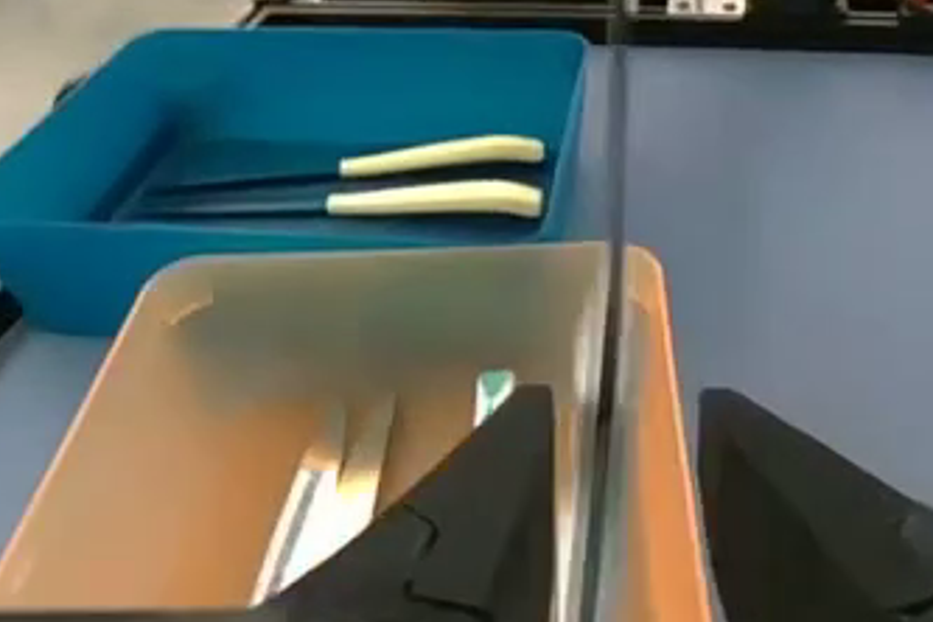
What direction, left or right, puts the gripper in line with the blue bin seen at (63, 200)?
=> Horizontally, the blue bin seen at (63, 200) is offset from the gripper to the left.
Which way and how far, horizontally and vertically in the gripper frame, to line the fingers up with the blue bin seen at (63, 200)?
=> To line the gripper up with the blue bin seen at (63, 200) in its own frame, it should move 24.4 centimetres to the left and 6.3 centimetres down.
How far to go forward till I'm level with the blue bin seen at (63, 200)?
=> The remaining forward travel before the fingers are even with the blue bin seen at (63, 200) is 32.1 centimetres.
